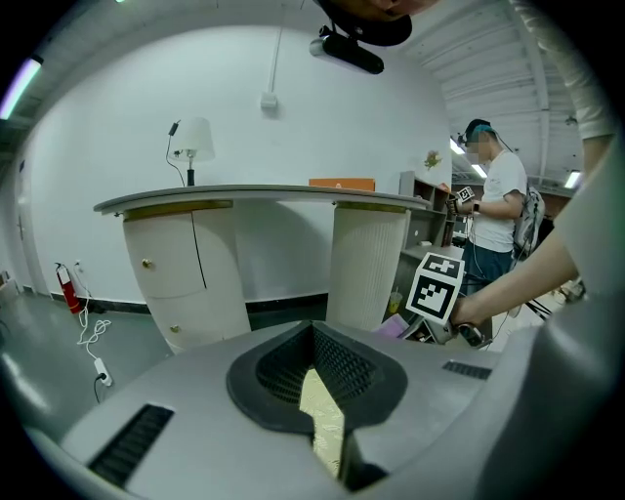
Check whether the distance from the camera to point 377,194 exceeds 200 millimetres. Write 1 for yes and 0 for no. 1
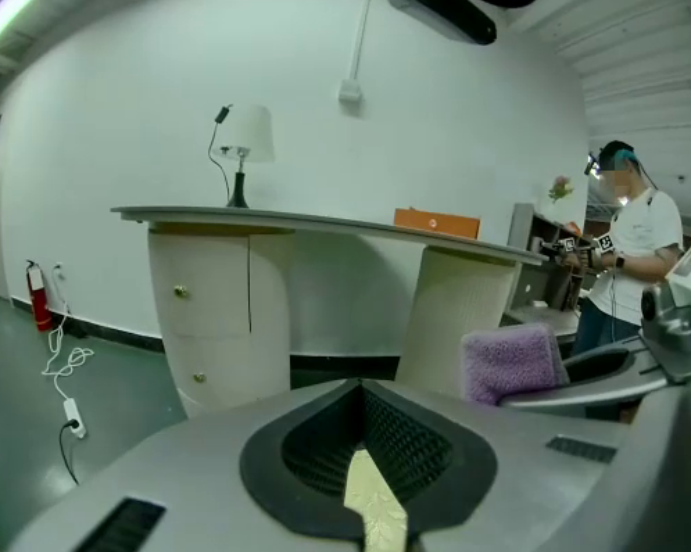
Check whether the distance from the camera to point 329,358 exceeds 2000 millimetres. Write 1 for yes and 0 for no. 0
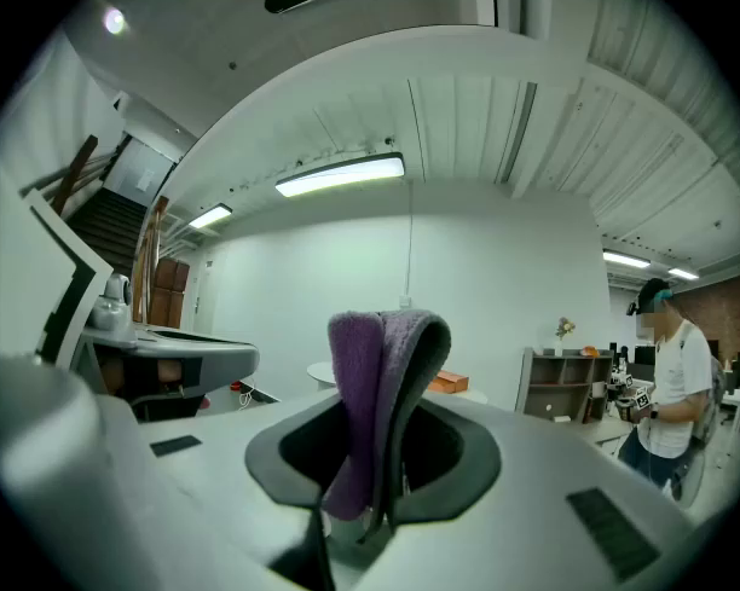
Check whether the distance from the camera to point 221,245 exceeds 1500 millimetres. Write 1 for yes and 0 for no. 1
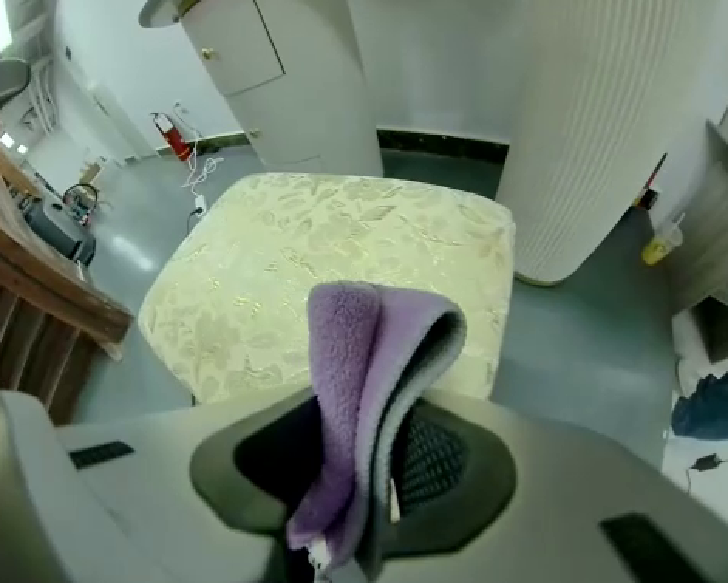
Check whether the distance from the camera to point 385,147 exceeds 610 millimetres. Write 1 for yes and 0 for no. 1
